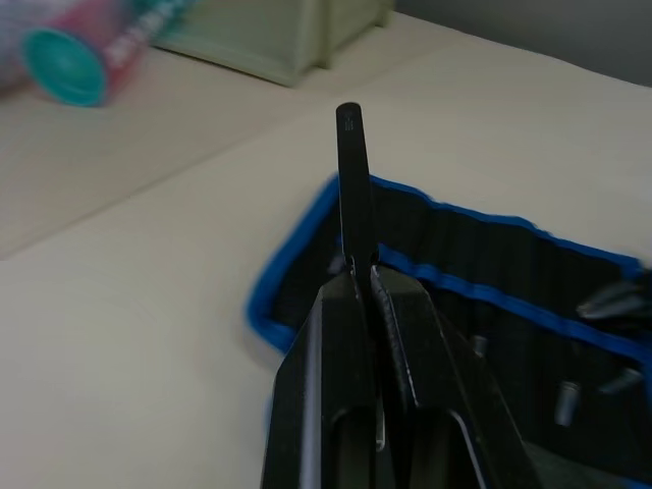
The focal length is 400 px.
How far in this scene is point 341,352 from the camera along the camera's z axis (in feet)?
0.203

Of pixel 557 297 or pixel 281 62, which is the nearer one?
pixel 557 297

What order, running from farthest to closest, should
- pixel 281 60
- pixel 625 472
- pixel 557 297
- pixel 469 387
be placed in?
pixel 281 60
pixel 557 297
pixel 625 472
pixel 469 387

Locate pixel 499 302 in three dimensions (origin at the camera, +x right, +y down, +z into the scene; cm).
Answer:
(10.1, 3.4, 23.2)

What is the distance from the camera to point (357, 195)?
0.361 feet

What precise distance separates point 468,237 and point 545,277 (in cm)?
5.3

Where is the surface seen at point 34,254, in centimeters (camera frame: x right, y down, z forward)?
(-18.9, 0.7, 25.7)

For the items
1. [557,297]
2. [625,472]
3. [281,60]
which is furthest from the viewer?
[281,60]

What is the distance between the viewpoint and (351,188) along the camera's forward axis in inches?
4.40

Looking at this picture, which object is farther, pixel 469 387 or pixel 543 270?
pixel 543 270

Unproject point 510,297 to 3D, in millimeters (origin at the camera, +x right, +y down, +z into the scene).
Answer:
(109, 32, 234)

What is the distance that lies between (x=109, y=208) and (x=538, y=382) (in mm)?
293

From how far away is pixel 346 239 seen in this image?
102 mm

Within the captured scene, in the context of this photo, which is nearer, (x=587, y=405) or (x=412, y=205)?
(x=587, y=405)

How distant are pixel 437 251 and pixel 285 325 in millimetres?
113

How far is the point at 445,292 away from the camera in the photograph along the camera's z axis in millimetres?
239

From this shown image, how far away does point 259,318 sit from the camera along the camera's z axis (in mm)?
214

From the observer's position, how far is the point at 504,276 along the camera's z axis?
247 mm

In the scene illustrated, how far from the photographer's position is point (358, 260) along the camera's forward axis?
9.6cm

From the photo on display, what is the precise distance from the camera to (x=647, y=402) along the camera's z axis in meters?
0.195

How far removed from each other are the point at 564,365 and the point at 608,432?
0.114 feet

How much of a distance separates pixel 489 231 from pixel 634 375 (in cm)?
11.5

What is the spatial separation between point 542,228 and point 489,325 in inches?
4.06
